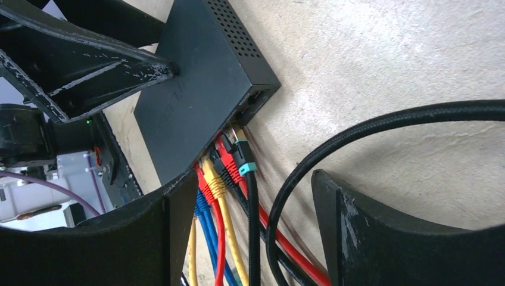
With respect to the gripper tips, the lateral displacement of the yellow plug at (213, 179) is 0.031 m to the left.
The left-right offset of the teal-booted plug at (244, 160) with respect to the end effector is 0.006 m to the left.
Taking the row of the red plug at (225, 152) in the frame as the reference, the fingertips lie below it.
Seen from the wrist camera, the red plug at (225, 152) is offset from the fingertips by 0.020 m to the left.
